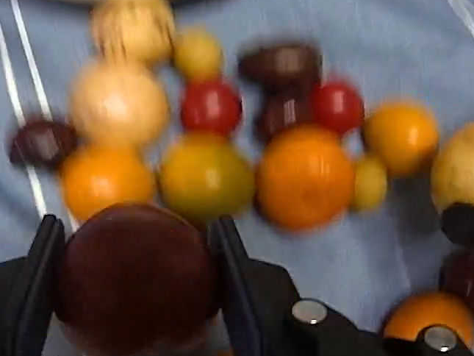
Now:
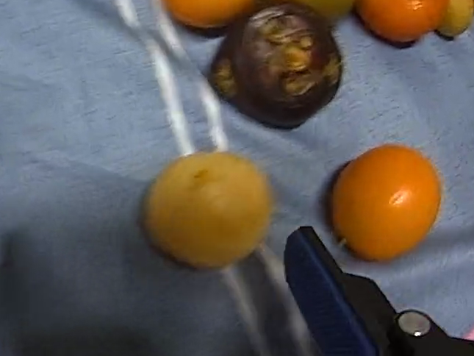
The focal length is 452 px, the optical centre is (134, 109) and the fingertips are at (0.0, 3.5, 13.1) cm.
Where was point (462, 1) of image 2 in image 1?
[373, 184]
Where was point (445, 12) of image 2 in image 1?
[353, 195]
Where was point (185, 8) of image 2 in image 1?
[80, 220]
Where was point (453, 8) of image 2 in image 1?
[363, 191]
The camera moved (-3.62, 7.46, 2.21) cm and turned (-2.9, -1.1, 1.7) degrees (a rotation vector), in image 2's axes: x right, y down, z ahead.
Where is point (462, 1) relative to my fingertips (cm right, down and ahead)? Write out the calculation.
Match in image 1: (373, 184)
Lens distortion: too large to triangulate
Estimated depth ≈ 16.8 cm
Right of the camera ≈ 15.5 cm
Down from the camera ≈ -5.1 cm
From the fingertips = (right, down, depth) - fingertips = (15.5, -5.1, 16.8) - (0.0, 3.5, 13.1) = (15.5, -8.6, 3.7) cm
Between the fingers? no
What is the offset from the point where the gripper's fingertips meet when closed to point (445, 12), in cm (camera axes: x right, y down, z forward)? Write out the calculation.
Match in image 1: (353, 195)
Lens distortion: too large to triangulate
Estimated depth ≈ 16.5 cm
Right of the camera ≈ 14.0 cm
Down from the camera ≈ -4.4 cm
From the fingertips = (right, down, depth) - fingertips = (14.0, -4.4, 16.5) - (0.0, 3.5, 13.1) = (14.0, -7.9, 3.4) cm
Between the fingers? no
